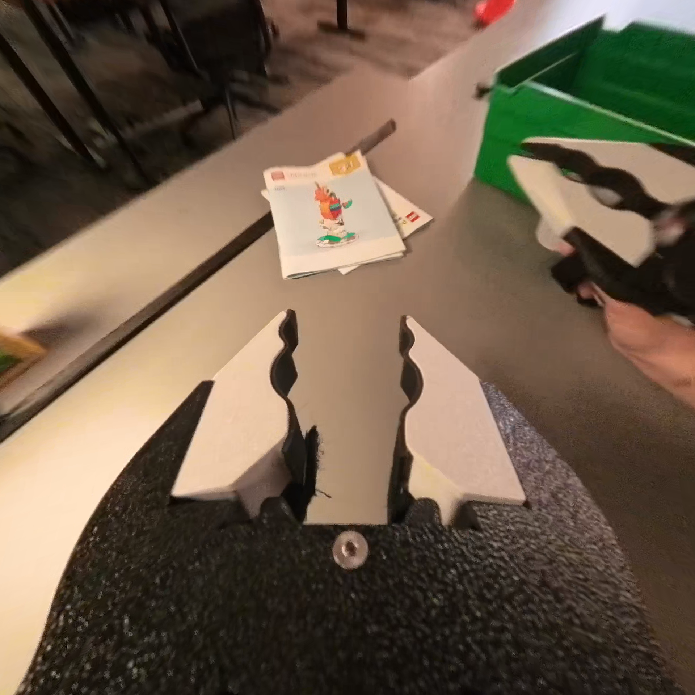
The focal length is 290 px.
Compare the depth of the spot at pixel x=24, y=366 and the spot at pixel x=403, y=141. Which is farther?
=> the spot at pixel x=403, y=141
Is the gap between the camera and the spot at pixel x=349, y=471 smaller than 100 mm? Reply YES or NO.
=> NO
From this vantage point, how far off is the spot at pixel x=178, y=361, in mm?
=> 257 mm
